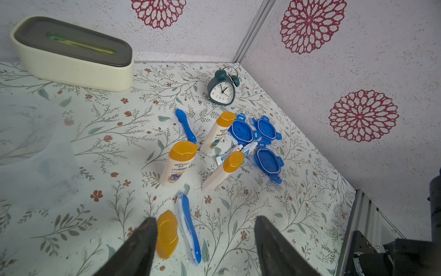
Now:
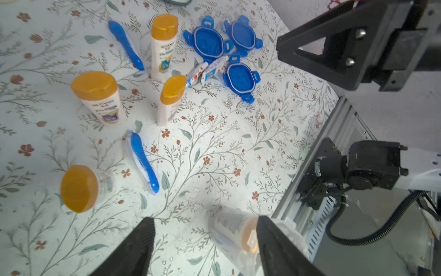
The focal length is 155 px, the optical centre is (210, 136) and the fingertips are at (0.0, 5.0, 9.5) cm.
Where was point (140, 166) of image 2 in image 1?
[186, 229]
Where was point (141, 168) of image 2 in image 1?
[187, 231]
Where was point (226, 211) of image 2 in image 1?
out of view
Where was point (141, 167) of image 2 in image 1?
[187, 230]
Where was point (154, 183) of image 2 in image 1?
[197, 251]
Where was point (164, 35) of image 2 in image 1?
[226, 124]
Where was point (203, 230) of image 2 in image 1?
out of view
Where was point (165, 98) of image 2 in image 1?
[230, 167]
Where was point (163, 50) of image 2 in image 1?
[220, 132]
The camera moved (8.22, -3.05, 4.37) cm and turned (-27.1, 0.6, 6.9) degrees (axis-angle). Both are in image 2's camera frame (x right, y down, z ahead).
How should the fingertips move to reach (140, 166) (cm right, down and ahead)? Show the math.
Same point in image 1: (186, 229)
Lens distortion: small
Corrected for the turn = (186, 229) rotated by (27.1, -0.6, -6.9) degrees = (194, 149)
Parallax in x = 194 - 140 = 54 px
Pixels from centre = 194 - 210 = -16 px
Depth = (focal length * move right - pixels from centre * move ahead) / parallax = (155 * 8.22 - (-16) * 4.37) / 54 = (1274.1 - (-69.92)) / 54 = 1344.02 / 54 = 24.9 cm
Right of the camera ~ -11.1 cm
Down from the camera ~ 4.5 cm
From the fingertips = (right, down, depth) - fingertips = (-11.1, 4.5, 24.9) - (0.0, 5.0, 9.5) = (-11.1, -0.5, 15.4) cm
Is that point where the fingertips would close? no
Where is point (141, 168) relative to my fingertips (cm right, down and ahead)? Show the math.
Same point in image 1: (187, 231)
Lens distortion: small
Corrected for the turn = (187, 231) rotated by (27.1, -0.6, -6.9) degrees = (195, 150)
Parallax in x = 195 - 141 = 54 px
Pixels from centre = 195 - 210 = -15 px
Depth = (focal length * move right - pixels from centre * move ahead) / parallax = (155 * 8.22 - (-15) * 4.37) / 54 = (1274.1 - (-65.55)) / 54 = 1339.65 / 54 = 24.8 cm
Right of the camera ~ -10.9 cm
Down from the camera ~ 4.7 cm
From the fingertips = (right, down, depth) - fingertips = (-10.9, 4.7, 24.8) - (0.0, 5.0, 9.5) = (-10.9, -0.3, 15.3) cm
Is that point where the fingertips would close? no
